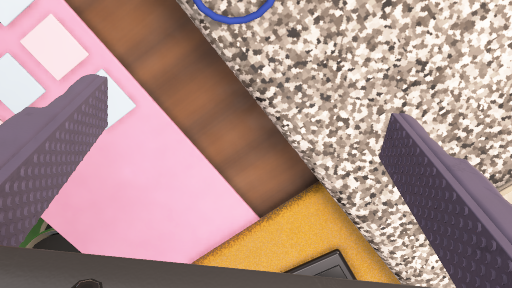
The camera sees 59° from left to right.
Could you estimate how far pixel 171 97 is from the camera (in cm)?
42.2

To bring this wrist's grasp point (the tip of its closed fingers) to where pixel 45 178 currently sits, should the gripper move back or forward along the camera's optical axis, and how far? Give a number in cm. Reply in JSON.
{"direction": "back", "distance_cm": 6.9}

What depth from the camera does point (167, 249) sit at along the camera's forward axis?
48.7 centimetres

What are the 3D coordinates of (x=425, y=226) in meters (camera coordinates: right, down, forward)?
(0.060, 0.029, 0.160)

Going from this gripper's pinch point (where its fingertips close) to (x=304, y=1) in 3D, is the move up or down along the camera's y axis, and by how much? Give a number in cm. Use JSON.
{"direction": "up", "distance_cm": 9.7}

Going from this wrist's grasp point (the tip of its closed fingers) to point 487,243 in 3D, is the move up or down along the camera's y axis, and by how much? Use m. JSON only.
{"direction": "down", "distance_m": 0.039}

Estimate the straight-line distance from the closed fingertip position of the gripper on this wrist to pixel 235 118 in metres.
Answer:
0.224

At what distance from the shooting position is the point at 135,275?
0.074 metres

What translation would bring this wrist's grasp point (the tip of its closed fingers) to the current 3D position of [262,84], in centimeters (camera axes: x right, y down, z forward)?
(0.8, -3.7, 16.0)

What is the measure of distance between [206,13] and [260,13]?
4.0cm

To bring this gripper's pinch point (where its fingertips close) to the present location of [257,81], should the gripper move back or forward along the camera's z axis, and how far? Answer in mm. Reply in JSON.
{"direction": "forward", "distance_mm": 160}

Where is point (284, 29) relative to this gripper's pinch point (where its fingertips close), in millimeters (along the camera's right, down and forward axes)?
(25, -78, 142)

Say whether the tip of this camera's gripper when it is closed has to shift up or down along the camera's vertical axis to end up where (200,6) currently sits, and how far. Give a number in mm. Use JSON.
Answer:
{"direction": "up", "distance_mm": 90}

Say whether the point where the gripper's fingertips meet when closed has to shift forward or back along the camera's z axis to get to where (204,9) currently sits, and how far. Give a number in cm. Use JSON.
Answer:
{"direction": "forward", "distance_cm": 12.6}

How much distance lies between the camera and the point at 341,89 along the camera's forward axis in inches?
14.60

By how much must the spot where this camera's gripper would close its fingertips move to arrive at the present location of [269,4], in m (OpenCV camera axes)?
(0.013, -0.091, 0.123)

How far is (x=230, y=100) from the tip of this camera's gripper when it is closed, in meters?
0.219

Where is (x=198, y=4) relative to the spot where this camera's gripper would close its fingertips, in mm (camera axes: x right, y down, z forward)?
(-39, -91, 124)
